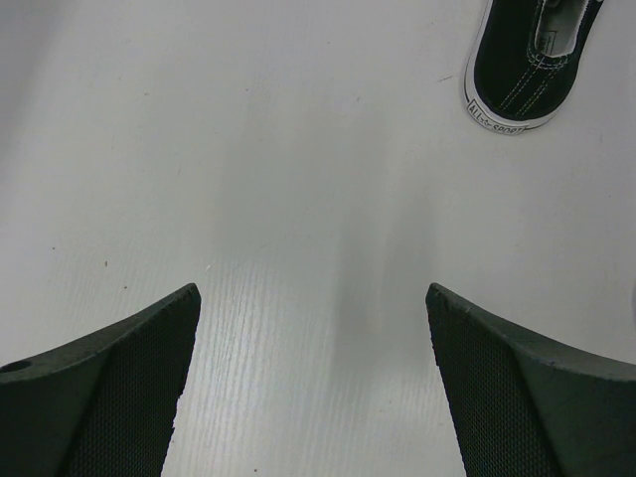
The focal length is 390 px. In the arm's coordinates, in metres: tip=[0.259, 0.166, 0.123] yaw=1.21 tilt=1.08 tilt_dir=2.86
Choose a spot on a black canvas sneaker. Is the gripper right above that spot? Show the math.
Black canvas sneaker: at (522, 67)
Spot straight below the gripper: (336, 306)
Gap right in the picture ≈ 0.107 m
Gap up in the picture ≈ 0.122 m
Picture right, in the arm's axes = (cos(yaw), sin(yaw)) = (cos(1.21), sin(1.21)) = (0.353, 0.936)
Picture up, in the arm's axes = (-sin(yaw), cos(yaw)) = (-0.936, 0.353)
Move = gap right × picture right + gap up × picture up = 0.107 × (0.353, 0.936) + 0.122 × (-0.936, 0.353) = (-0.076, 0.143) m
New position = tip + move = (0.259, 0.166) + (-0.076, 0.143) = (0.183, 0.309) m
Distance to move = √((-0.076)² + 0.143²) = 0.162 m
Lined up (within 0.02 m)? 0.162 ≥ 0.02, so no
